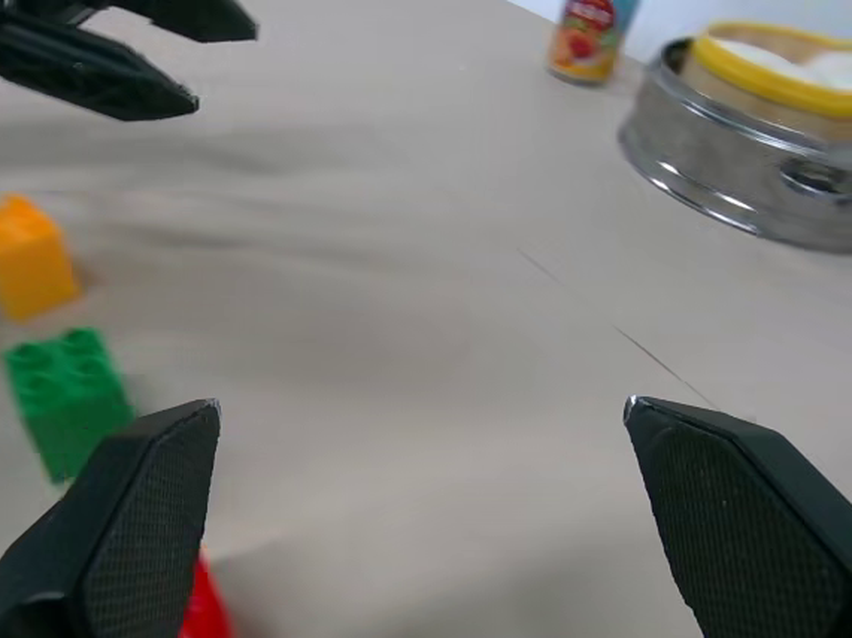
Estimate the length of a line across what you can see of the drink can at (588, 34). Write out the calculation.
True size ≈ 5.6 cm
Opposite edges: (558, 24), (620, 46)
Size in pixels = √((620 - 558)² + (46 - 24)²) = 66 px
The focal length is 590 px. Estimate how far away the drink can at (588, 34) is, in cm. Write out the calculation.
Distance = focal length × true size / size in pixels = 590 × 5.6 / 66 = 50.1 cm
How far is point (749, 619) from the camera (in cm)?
6.9
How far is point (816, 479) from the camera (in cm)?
6.6
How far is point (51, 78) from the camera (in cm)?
21.4
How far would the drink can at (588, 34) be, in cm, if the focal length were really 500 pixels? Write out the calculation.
Distance = focal length × true size / size in pixels = 500 × 5.6 / 66 = 42.4 cm
